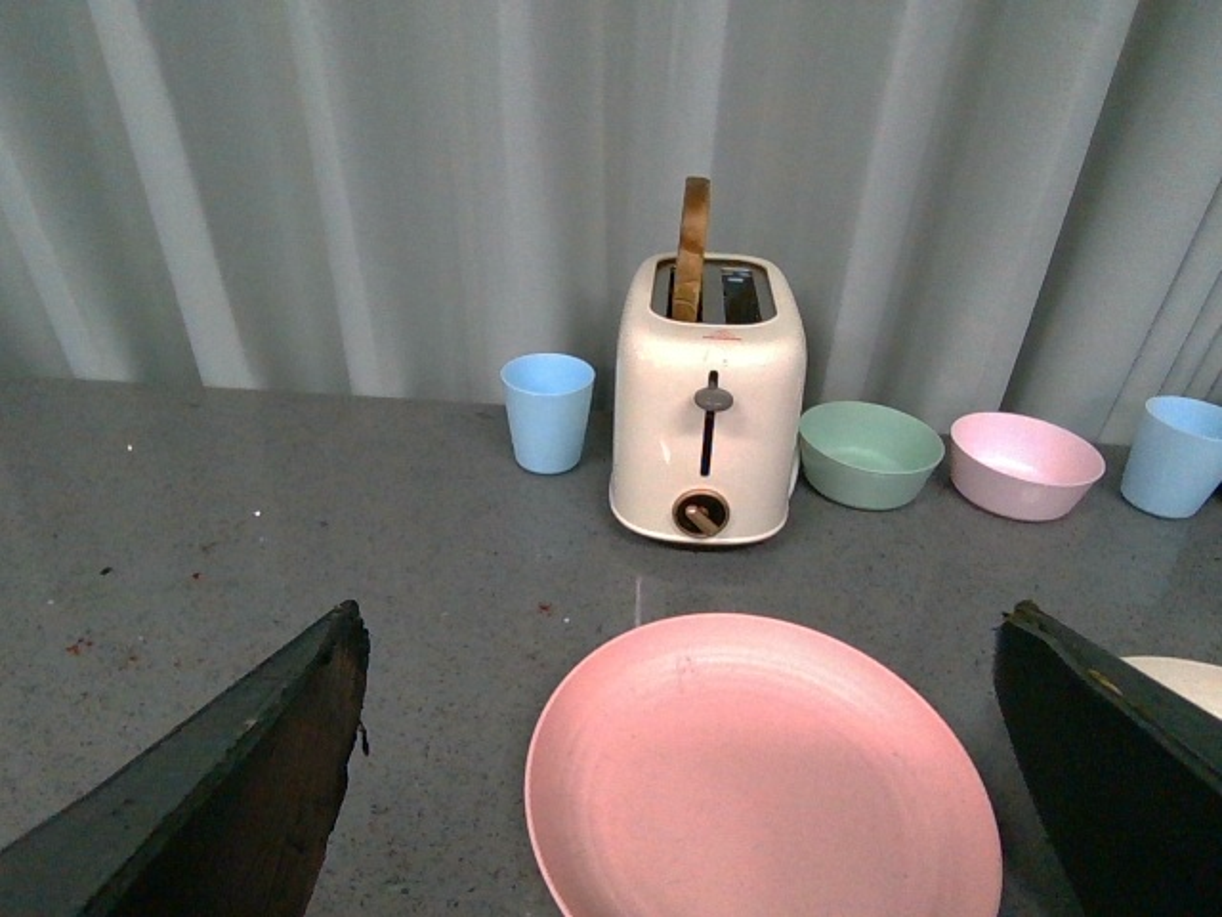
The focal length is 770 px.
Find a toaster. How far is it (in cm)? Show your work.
Position in the image: (707, 386)
Edges: (616, 393), (801, 405)
Apparent size = sqrt((801 - 616)**2 + (405 - 393)**2) = 185 px
Real size ~ 12.6 cm
Distance from the camera = focal length * real size / apparent size = 770 * 12.6 / 185 = 52.4 cm
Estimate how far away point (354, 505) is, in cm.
61.1
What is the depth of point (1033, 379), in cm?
71.2
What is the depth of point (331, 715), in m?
0.09
